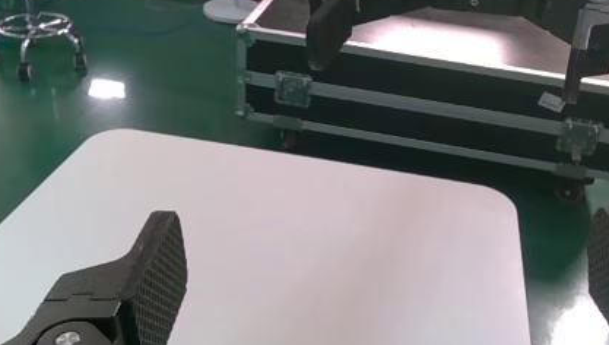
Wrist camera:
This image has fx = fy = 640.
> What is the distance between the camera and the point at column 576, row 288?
~1.741 meters
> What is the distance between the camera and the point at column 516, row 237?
~0.744 meters
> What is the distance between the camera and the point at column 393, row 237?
~0.727 meters
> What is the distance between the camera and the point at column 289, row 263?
~0.681 meters
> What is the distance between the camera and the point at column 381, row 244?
~0.716 meters
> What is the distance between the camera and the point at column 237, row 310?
~0.622 meters
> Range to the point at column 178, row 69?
~2.653 meters
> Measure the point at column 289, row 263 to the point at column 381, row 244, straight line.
~0.110 meters
